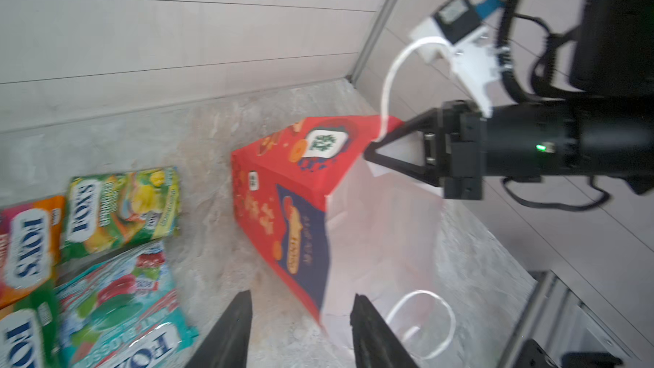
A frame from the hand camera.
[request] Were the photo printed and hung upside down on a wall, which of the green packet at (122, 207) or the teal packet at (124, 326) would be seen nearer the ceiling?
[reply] the teal packet
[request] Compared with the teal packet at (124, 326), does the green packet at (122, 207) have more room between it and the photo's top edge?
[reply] no
